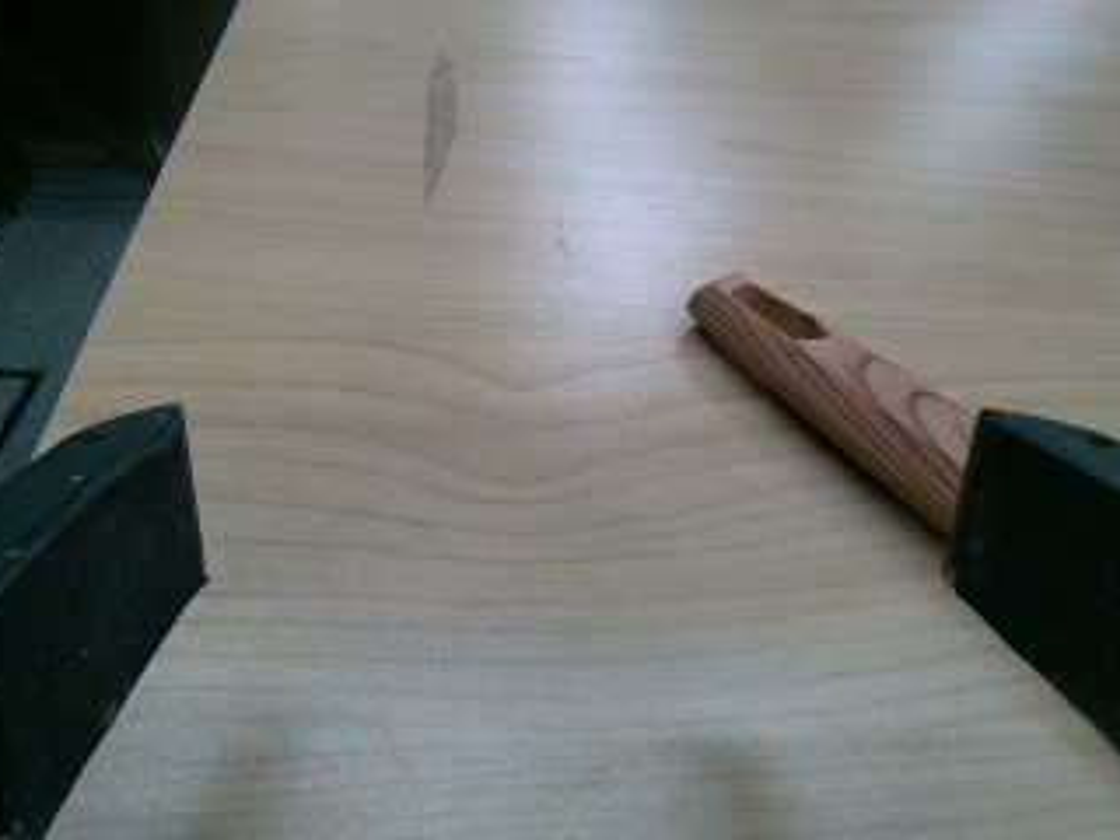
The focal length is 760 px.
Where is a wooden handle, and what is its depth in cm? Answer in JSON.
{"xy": [904, 428], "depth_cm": 14.3}
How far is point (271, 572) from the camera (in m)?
0.129
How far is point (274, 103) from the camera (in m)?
0.232
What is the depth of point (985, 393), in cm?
17.1
